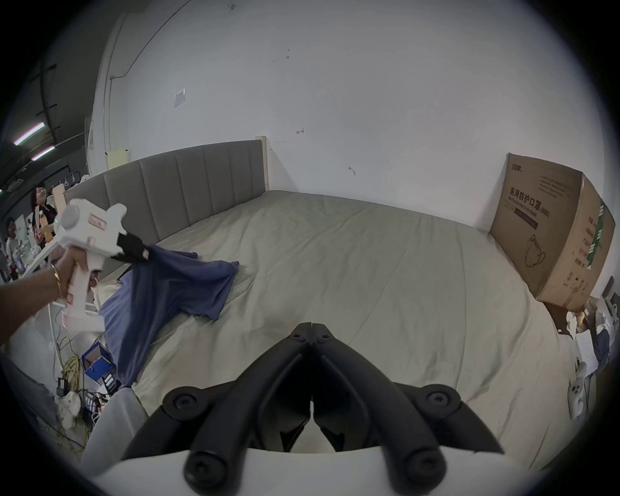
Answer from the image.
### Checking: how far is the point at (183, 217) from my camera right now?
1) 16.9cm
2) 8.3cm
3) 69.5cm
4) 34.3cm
3

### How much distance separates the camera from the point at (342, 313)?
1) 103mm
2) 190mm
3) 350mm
3

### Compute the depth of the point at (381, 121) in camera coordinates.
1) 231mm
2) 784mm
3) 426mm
2

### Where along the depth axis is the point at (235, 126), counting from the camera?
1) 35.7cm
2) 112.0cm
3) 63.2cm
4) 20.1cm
2

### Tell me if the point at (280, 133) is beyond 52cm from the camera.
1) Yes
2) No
1

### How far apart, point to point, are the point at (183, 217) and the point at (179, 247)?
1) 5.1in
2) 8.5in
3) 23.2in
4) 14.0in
2

